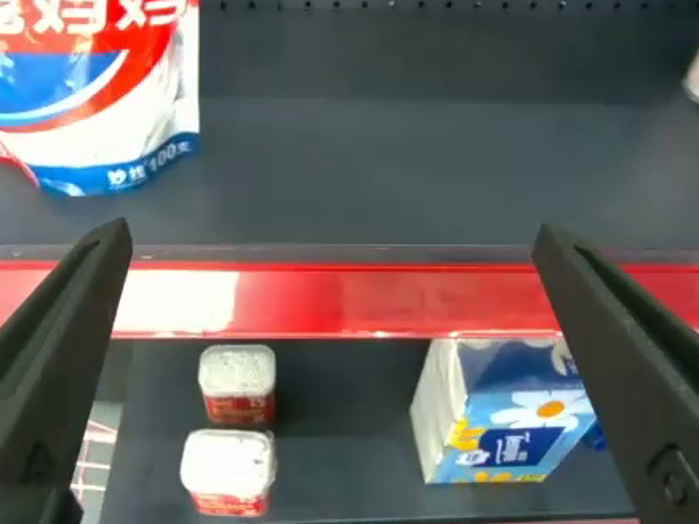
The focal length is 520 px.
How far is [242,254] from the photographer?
26.5 centimetres

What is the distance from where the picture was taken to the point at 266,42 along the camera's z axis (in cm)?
42.6

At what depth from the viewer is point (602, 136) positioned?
366mm

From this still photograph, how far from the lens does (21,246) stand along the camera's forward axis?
0.841 feet

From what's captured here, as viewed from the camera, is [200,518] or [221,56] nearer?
[221,56]

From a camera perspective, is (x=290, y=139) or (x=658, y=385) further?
(x=290, y=139)

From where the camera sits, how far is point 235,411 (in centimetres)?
62.1

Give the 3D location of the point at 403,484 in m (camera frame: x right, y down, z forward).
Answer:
(0.063, 0.264, 0.630)

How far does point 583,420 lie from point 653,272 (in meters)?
0.302

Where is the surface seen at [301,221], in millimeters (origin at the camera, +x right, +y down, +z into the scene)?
(-27, -22, 285)

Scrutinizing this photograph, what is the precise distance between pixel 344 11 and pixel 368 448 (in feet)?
1.611

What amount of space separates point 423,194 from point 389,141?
0.055 meters

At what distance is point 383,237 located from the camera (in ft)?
0.924

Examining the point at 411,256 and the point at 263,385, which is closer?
the point at 411,256

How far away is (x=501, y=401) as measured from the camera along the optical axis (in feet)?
1.626

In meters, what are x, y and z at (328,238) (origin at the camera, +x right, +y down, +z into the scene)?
(-0.012, -0.012, 0.277)

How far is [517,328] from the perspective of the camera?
0.926ft

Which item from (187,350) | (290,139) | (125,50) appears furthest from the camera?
(187,350)

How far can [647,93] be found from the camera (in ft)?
1.346

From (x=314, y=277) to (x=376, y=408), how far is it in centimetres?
46.4

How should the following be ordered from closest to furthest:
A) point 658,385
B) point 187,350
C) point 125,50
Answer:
point 658,385
point 125,50
point 187,350

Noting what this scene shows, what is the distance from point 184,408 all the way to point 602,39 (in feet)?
1.990

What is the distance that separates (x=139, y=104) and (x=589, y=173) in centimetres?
26.5
